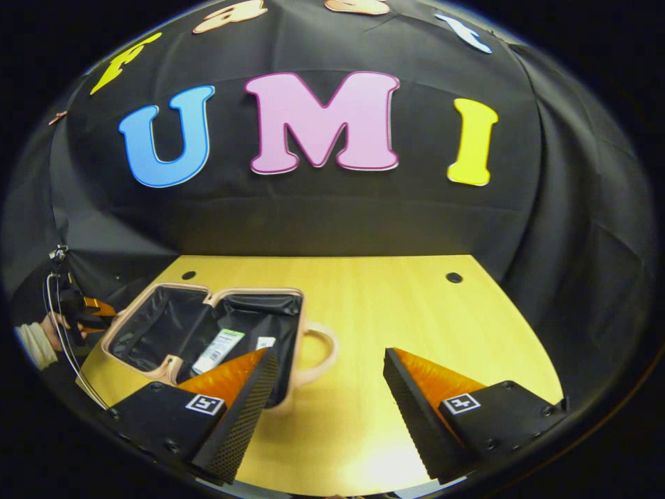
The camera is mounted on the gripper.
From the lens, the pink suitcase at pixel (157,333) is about 352 millimetres away.
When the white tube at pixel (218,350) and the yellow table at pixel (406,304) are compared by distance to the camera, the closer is the white tube.
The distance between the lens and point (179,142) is 422 millimetres.
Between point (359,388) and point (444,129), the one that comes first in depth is point (359,388).
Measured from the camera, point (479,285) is 574 millimetres away.
